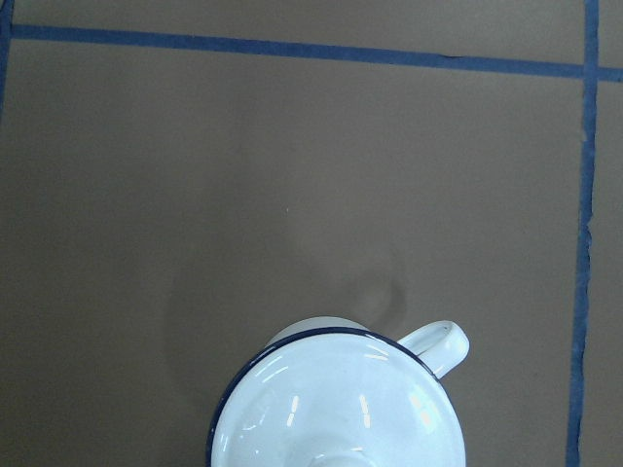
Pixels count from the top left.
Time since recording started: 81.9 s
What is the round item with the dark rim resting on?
It is resting on a flat grey-brown surface.
Find the depth of the spot at (369, 273). No need to be exact. Answer in a sentence.
Along the camera's viewing axis, the spot at (369, 273) is 35 cm out.
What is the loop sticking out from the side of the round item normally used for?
Holding or lifting it
Along the viewing direction, how far away is the point near (337, 408)? No need to be exact. Answer in a sentence.
Relative to the camera, the point near (337, 408) sits at a depth of 18 cm.
How far does the point near (337, 408) sit from the spot at (128, 57)? No need to be exact. Answer in a sentence.
A straight line from the spot at (128, 57) to the point near (337, 408) would be 29 cm long.
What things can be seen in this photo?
White enamelware with a handle, blue lines, plain surface
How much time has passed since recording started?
81.9 seconds have passed since recording started.
